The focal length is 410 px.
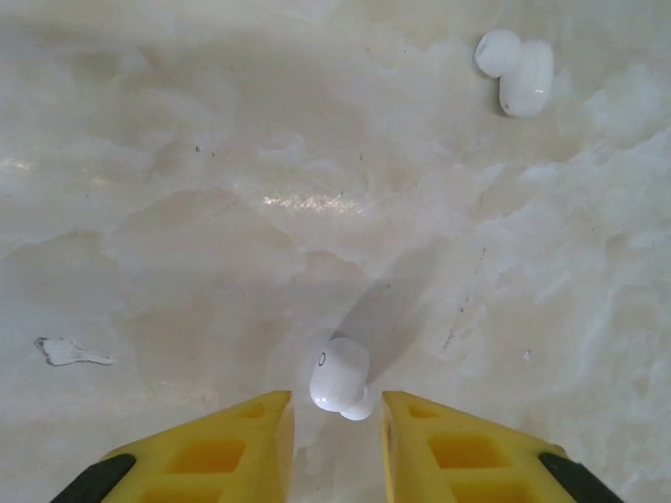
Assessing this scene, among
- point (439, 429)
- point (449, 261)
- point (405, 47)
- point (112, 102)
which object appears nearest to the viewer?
point (439, 429)

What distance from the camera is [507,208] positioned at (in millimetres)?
140

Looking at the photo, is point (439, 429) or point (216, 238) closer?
point (439, 429)

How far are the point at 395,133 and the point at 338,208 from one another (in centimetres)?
2.7

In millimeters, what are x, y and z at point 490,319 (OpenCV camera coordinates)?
(56, 23, 148)

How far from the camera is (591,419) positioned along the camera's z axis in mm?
184

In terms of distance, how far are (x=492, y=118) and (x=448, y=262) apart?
0.048 m

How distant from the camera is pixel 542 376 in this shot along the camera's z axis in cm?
16.6

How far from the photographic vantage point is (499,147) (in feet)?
0.438

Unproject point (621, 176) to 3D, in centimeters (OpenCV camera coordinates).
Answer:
(11.0, -3.1, 15.8)

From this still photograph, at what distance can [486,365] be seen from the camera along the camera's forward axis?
0.501 feet

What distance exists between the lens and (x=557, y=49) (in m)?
0.134

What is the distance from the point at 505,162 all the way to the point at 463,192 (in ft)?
0.062

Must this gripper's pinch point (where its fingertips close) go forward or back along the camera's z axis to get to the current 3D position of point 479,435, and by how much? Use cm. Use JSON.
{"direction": "back", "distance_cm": 2.3}

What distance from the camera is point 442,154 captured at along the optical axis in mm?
126

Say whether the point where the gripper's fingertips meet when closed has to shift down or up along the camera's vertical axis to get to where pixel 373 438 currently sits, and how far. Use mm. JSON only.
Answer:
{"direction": "down", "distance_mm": 27}

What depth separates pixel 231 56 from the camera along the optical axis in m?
0.099

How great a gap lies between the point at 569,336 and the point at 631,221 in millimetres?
53

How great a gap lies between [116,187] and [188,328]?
0.040 metres

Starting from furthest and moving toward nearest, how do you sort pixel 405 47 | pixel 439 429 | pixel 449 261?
pixel 449 261 → pixel 405 47 → pixel 439 429

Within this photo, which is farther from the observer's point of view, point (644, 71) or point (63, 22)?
point (644, 71)

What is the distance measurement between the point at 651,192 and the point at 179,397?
191mm

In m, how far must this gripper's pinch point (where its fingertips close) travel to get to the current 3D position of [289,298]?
0.037

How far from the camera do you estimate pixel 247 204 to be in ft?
0.355

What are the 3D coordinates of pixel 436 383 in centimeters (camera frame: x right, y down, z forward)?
(3.6, 4.5, 14.5)

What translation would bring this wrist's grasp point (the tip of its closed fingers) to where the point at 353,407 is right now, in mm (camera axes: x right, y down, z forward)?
(5, 10, 31)

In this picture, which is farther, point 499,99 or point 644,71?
point 644,71
